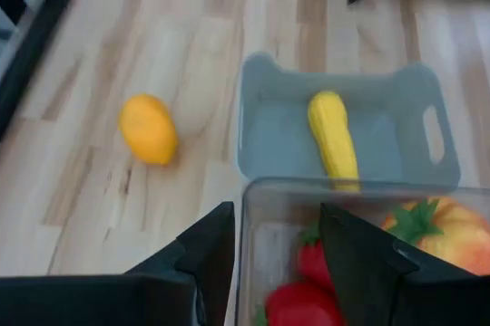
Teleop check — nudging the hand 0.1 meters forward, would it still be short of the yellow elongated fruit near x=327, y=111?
yes
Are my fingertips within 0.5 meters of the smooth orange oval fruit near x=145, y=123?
yes
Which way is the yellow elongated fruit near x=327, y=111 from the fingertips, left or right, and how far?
71 millimeters right
